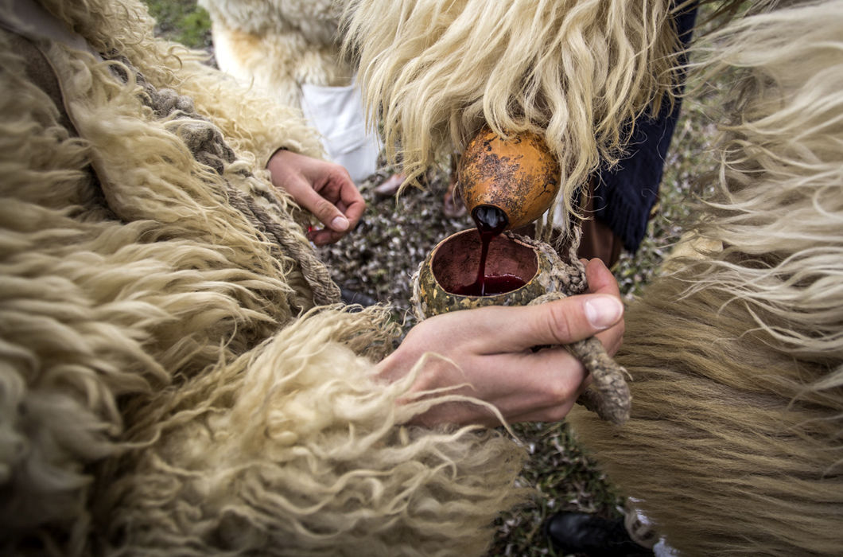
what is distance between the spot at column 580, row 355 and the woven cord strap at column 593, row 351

0.008 meters

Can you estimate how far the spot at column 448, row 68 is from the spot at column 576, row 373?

0.234 meters

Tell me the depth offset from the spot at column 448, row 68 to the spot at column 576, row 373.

-0.062 meters

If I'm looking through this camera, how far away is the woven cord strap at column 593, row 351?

0.331 meters

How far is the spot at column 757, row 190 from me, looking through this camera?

0.378 meters

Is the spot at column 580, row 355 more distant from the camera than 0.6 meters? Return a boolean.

false

